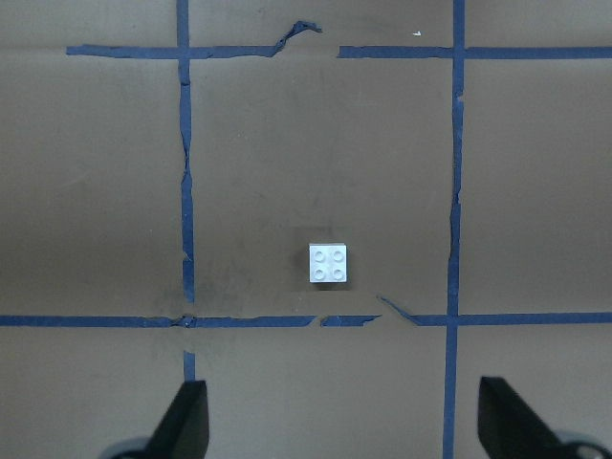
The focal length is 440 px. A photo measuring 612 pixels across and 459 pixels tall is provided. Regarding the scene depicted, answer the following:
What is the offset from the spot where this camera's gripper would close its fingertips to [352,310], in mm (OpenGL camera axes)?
(28, -15, -242)

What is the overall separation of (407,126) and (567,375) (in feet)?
0.89

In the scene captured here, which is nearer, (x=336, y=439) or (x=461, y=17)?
(x=461, y=17)

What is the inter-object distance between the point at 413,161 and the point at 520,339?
0.626 feet

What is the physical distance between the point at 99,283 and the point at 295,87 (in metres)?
0.25

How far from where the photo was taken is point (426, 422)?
0.41 metres

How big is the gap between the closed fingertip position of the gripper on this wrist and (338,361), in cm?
25.4

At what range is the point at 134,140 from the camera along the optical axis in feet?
1.28

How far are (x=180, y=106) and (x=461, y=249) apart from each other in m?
0.28

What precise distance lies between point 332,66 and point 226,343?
264 millimetres

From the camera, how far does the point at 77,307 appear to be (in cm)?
39.9

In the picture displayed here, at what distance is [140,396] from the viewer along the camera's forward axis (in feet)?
1.33

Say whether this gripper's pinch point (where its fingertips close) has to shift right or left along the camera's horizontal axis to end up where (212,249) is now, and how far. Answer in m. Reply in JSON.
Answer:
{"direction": "left", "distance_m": 0.097}

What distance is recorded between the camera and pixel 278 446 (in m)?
0.41

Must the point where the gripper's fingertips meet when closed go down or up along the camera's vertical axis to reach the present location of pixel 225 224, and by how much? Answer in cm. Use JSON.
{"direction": "up", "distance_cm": 6.2}

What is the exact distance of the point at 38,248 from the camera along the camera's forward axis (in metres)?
0.40

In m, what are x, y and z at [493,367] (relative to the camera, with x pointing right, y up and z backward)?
(0.170, -0.127, -0.407)

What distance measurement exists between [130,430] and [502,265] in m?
0.37

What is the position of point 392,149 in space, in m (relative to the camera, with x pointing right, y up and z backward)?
(0.075, 0.071, -0.393)

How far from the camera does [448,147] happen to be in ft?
1.29

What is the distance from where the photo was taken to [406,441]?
0.41 m

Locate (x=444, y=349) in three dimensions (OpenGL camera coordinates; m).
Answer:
(0.124, -0.109, -0.406)

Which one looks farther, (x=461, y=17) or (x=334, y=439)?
(x=334, y=439)

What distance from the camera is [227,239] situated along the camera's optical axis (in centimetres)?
39.7
